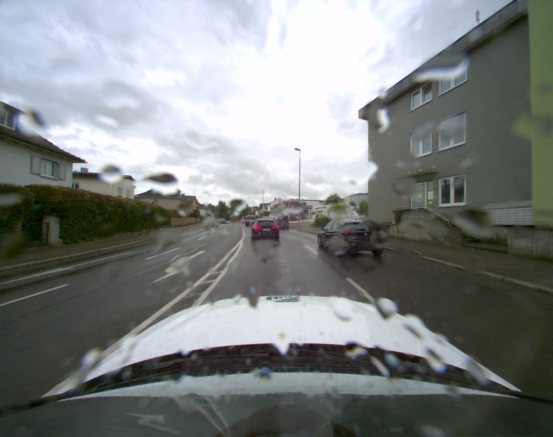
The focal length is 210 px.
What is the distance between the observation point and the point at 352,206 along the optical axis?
5187 centimetres

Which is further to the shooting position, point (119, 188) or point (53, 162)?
point (119, 188)

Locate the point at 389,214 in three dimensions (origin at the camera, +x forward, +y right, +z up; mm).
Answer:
(15170, 8021, 170)

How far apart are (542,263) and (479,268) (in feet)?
7.77

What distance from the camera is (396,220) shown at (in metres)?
13.4

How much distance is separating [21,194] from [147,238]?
256 inches

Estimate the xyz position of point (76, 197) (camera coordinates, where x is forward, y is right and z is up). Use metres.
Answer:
(10.73, -10.56, 1.01)

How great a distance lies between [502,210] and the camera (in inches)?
352

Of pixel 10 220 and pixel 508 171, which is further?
pixel 508 171

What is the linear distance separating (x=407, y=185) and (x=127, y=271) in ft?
51.1

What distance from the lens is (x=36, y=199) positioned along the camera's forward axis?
925 centimetres

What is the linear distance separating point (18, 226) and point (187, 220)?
86.6 feet

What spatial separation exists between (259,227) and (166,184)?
47960mm

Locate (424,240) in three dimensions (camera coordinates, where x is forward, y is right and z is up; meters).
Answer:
(11.23, 7.80, -1.26)

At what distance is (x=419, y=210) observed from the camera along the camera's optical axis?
11556 mm

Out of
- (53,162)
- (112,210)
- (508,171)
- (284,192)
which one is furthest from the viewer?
(284,192)

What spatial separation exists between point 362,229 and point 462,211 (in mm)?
7657

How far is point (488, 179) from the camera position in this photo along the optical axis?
9.94 metres

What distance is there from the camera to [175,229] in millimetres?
22356

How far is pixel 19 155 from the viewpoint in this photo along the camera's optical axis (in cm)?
1379

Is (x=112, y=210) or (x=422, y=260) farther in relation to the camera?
(x=112, y=210)

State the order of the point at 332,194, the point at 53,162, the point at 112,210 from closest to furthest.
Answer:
the point at 112,210 < the point at 53,162 < the point at 332,194

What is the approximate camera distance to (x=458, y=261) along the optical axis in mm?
6215
